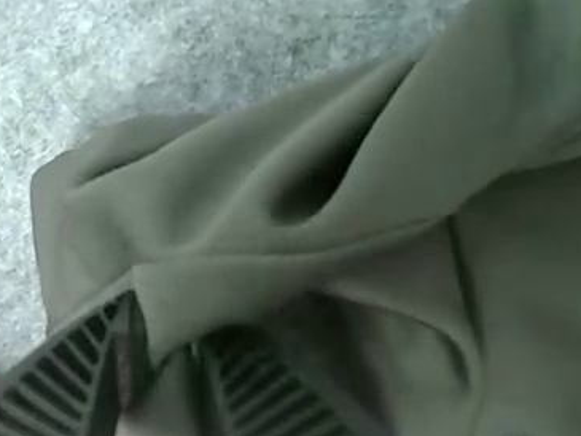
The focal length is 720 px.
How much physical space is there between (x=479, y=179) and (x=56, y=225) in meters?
0.093

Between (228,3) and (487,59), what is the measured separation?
70 millimetres

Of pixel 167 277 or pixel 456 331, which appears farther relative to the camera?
pixel 456 331

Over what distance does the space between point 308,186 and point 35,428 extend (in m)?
0.068

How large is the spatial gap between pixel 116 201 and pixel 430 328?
74 millimetres

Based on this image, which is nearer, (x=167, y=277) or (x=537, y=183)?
(x=167, y=277)

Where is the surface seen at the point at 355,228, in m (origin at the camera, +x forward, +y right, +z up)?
(0.137, 0.012, -0.002)

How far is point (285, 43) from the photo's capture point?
0.182 meters

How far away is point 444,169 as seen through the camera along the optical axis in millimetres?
146

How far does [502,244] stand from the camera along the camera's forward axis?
0.165 meters

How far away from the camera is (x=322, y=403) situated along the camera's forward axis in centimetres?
10.2

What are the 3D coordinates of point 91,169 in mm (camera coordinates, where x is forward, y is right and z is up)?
(160, -45, 11)

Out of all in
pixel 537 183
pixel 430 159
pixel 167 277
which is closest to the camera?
pixel 167 277

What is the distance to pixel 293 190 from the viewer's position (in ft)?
0.450

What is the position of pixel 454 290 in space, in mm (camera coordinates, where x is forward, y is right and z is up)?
(164, 36, -16)

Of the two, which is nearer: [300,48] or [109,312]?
[109,312]

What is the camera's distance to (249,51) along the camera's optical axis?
0.599 ft

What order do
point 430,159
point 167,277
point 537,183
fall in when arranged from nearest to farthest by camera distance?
point 167,277, point 430,159, point 537,183

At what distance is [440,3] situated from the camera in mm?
177

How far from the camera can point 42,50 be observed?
0.617 feet

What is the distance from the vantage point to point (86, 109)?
7.39 inches

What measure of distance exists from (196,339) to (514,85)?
3.19 inches
